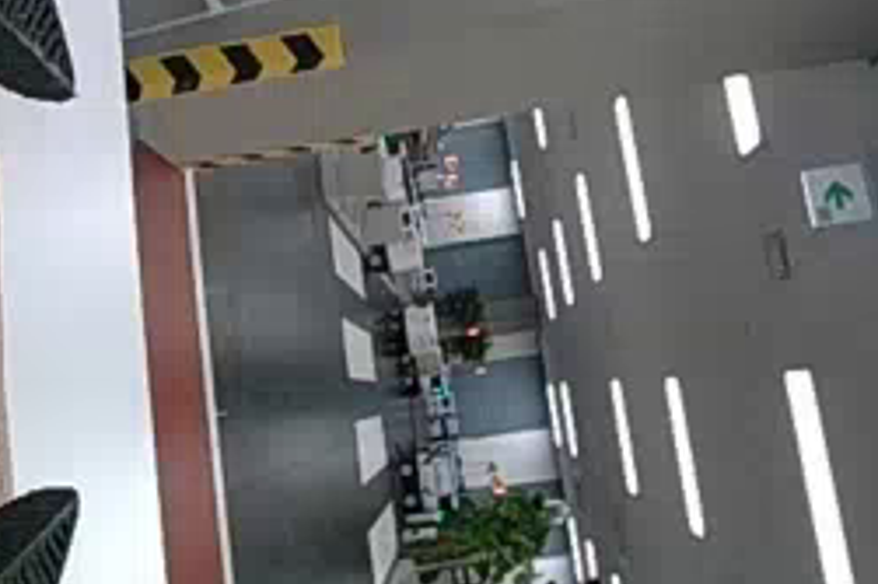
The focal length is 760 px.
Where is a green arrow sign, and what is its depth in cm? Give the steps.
Position in the image: (837, 197)
Edges: (807, 199), (869, 190)
Apparent size = √((869 - 807)² + (199 - 190)²) = 63 px
True size ≈ 23.3 cm
Distance from the camera = focal length · true size / apparent size = 760 · 23.3 / 63 = 281.1 cm
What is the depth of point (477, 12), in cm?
217.9
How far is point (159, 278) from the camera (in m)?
2.85
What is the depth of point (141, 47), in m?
2.28
